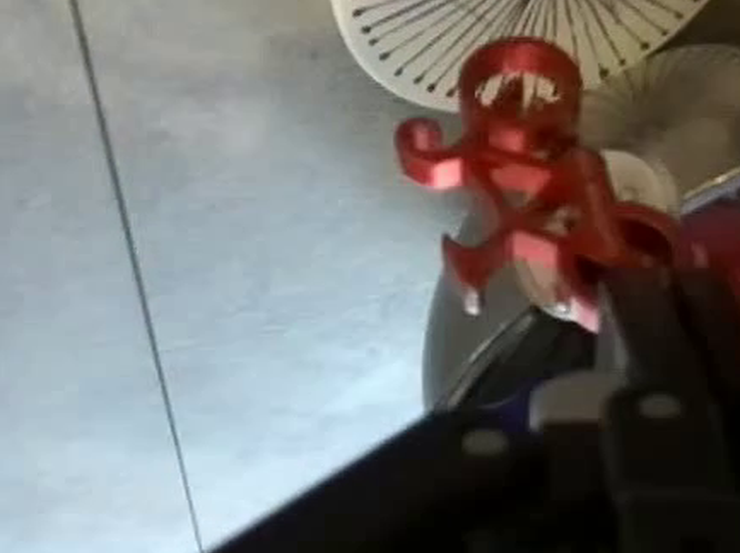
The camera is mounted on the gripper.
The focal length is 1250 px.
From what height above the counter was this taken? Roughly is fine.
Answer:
21 cm
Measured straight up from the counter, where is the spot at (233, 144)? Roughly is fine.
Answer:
0 cm
